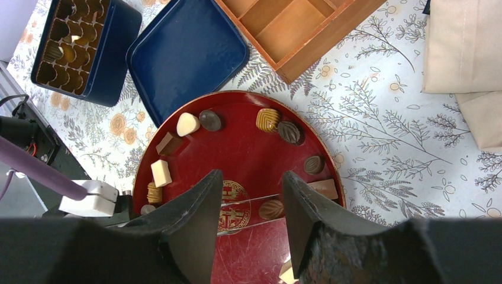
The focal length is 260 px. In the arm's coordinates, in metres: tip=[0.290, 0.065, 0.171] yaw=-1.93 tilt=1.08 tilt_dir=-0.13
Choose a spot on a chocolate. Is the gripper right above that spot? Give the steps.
Chocolate: at (314, 163)
Where the gripper would land: (311, 180)
Offset right in the picture ≈ 0.007 m
Offset up in the picture ≈ 0.020 m
Picture right, in the arm's axes = (cos(yaw), sin(yaw)) = (cos(-1.93), sin(-1.93)) = (-0.352, -0.936)
Picture up, in the arm's axes = (-sin(yaw), cos(yaw)) = (0.936, -0.352)
Move = offset right × picture right + offset up × picture up = 0.007 × (-0.352, -0.936) + 0.020 × (0.936, -0.352) = (0.016, -0.014) m
New position = tip + move = (0.290, 0.065) + (0.016, -0.014) = (0.306, 0.051) m
Distance to move = √(0.016² + (-0.014)²) = 0.021 m
Lined up (within 0.02 m)? 0.021 ≥ 0.02, so no
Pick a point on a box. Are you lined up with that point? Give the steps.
Box: at (293, 29)
Where the gripper would land: (311, 180)
Offset right in the picture ≈ -0.013 m
Offset up in the picture ≈ 0.193 m
Picture right, in the arm's axes = (cos(yaw), sin(yaw)) = (cos(-1.93), sin(-1.93)) = (-0.352, -0.936)
Picture up, in the arm's axes = (-sin(yaw), cos(yaw)) = (0.936, -0.352)
Move = offset right × picture right + offset up × picture up = -0.013 × (-0.352, -0.936) + 0.193 × (0.936, -0.352) = (0.185, -0.056) m
New position = tip + move = (0.290, 0.065) + (0.185, -0.056) = (0.475, 0.009) m
Distance to move = √(0.185² + (-0.056)²) = 0.193 m
Lined up (within 0.02 m)? 0.193 ≥ 0.02, so no
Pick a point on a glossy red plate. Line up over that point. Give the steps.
Glossy red plate: at (250, 153)
Where the gripper would land: (311, 180)
Offset right in the picture ≈ -0.077 m
Offset up in the picture ≈ 0.037 m
Picture right, in the arm's axes = (cos(yaw), sin(yaw)) = (cos(-1.93), sin(-1.93)) = (-0.352, -0.936)
Picture up, in the arm's axes = (-sin(yaw), cos(yaw)) = (0.936, -0.352)
Move = offset right × picture right + offset up × picture up = -0.077 × (-0.352, -0.936) + 0.037 × (0.936, -0.352) = (0.062, 0.059) m
New position = tip + move = (0.290, 0.065) + (0.062, 0.059) = (0.352, 0.124) m
Distance to move = √(0.062² + 0.059²) = 0.086 m
Already lined up (within 0.02 m)? 0.086 ≥ 0.02, so no
